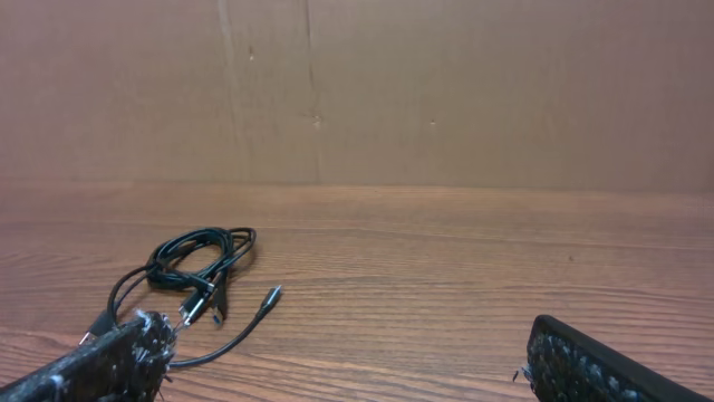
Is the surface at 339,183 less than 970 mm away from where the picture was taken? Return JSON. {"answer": true}
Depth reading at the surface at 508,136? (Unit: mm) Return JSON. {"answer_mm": 573}
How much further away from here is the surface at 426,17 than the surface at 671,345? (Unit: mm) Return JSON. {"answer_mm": 222}
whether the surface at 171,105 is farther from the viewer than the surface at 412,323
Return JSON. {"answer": true}
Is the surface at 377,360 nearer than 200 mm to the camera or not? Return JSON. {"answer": false}
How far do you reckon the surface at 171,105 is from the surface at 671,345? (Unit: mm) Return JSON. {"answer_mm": 744}
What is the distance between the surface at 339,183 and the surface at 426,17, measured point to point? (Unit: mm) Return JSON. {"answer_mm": 299}
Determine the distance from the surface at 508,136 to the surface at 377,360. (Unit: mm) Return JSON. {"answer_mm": 421}
